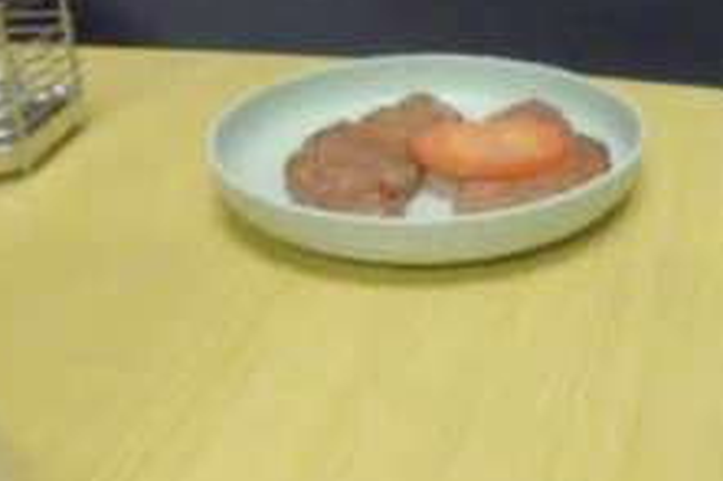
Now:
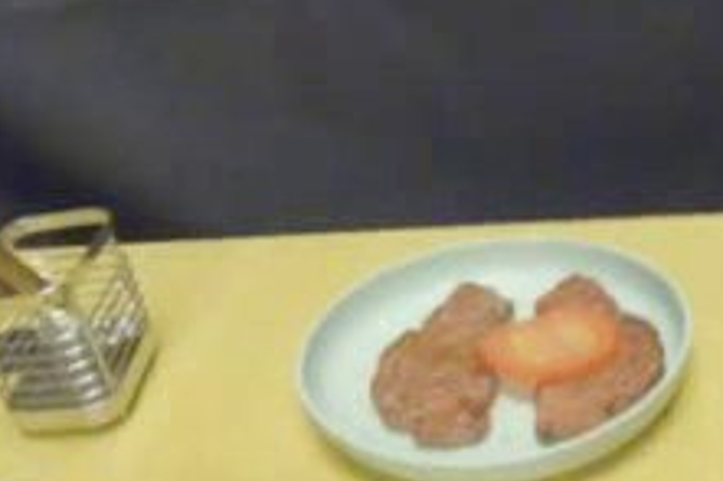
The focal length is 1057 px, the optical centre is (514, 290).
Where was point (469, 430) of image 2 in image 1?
[378, 208]
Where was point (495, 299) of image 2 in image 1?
[444, 108]
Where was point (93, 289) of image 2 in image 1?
[31, 54]
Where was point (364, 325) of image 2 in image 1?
[298, 110]
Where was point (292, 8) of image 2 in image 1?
out of view
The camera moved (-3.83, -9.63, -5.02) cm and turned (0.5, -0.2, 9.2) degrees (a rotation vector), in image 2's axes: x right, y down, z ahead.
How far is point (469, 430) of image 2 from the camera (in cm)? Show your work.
Match in image 1: (378, 208)
Lens distortion: too large to triangulate
Depth ≈ 48.3 cm
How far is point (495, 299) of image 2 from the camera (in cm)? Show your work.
Match in image 1: (444, 108)
Lens distortion: too large to triangulate
Depth ≈ 57.8 cm
